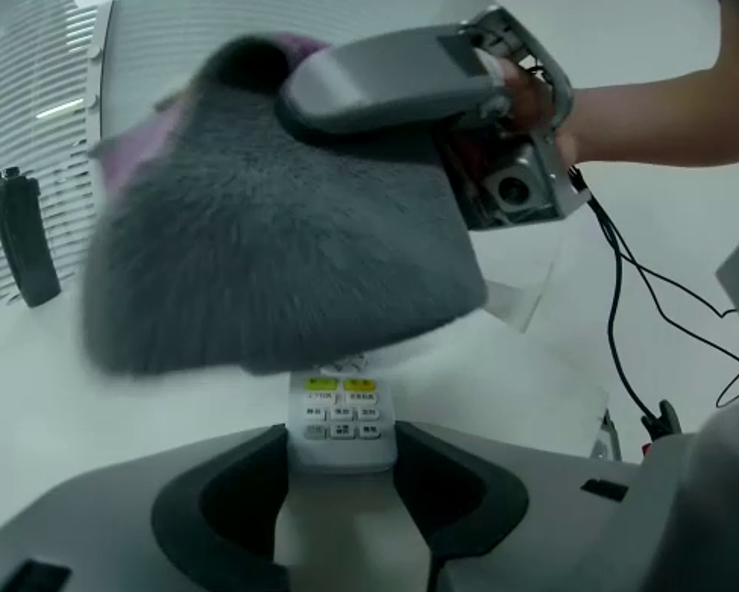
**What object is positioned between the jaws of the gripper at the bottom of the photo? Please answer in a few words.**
A white remote control

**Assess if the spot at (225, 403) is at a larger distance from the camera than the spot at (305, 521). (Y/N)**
Y

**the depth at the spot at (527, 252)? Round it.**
about 63 cm

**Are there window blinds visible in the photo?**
Yes, window blinds are visible on the left side of the photo.

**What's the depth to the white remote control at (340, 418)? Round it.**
about 7 cm

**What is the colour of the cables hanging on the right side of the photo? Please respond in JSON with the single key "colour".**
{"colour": "black"}

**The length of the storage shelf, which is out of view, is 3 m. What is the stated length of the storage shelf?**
The stated length of the storage shelf is 3 m.

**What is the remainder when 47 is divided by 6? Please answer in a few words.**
The remainder is 5

